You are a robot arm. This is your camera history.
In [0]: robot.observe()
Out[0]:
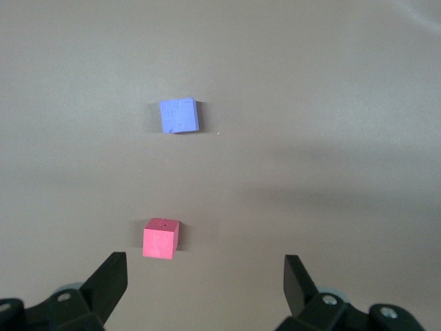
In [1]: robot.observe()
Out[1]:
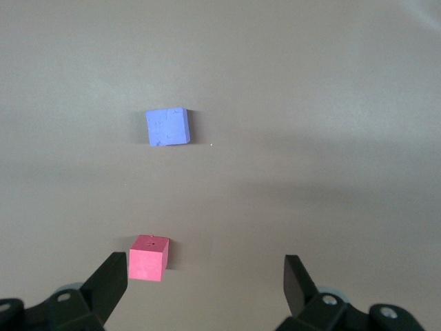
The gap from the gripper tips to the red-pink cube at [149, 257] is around 35.6 centimetres.
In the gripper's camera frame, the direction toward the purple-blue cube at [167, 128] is up.
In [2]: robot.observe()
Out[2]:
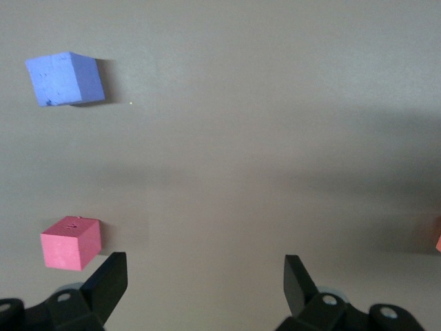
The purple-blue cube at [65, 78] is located 30.8 centimetres from the end effector's fingertips.
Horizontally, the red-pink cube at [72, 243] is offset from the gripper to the left.
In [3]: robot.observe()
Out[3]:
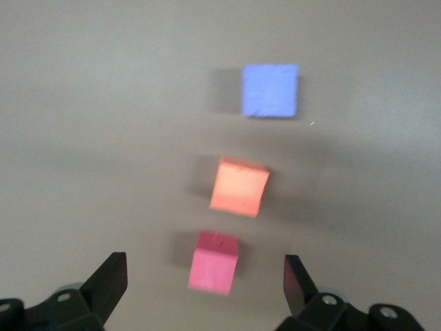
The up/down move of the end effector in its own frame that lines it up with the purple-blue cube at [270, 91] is 14.0 centimetres up.
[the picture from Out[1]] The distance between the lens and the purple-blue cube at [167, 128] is 44.1 centimetres.
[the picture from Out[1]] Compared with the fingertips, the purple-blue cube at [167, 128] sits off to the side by 8.1 centimetres to the left.
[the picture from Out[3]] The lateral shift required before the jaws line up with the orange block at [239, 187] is 3.2 centimetres to the right.
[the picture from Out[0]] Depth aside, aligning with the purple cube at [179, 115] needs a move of 6.9 centimetres to the left and 13.0 centimetres up.
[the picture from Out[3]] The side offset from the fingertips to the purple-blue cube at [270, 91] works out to 6.7 centimetres to the right.
